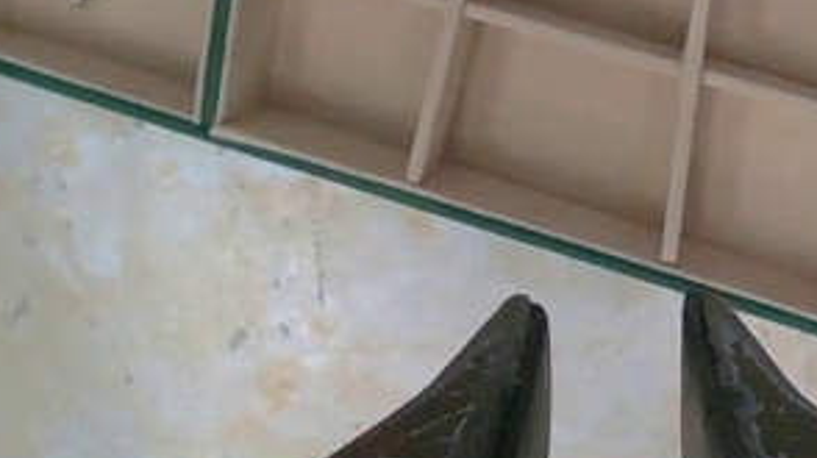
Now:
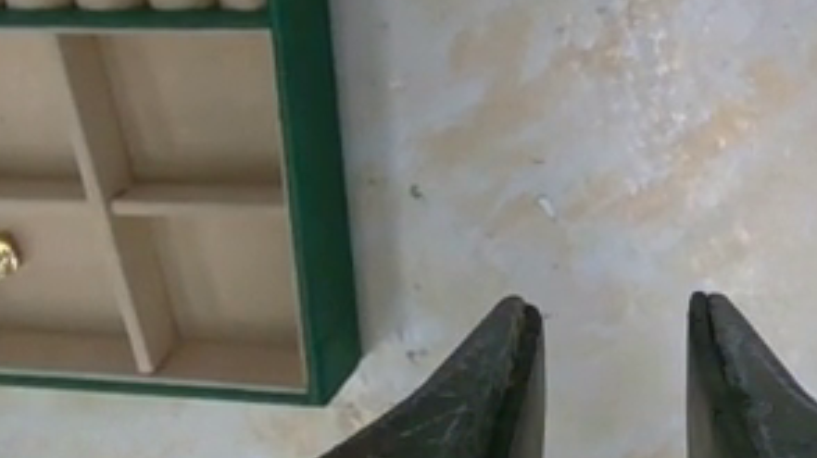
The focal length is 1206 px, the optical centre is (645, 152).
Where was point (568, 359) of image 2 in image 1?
out of view
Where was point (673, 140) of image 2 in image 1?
out of view
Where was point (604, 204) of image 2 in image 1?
out of view
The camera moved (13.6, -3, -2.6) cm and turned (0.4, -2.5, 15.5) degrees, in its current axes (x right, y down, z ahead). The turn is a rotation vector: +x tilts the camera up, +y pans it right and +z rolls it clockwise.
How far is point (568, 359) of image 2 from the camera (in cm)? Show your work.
In image 1: out of view, so can't triangulate
Depth ≈ 28.3 cm
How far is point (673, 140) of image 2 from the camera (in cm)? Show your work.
In image 1: out of view, so can't triangulate
Depth ≈ 26.3 cm
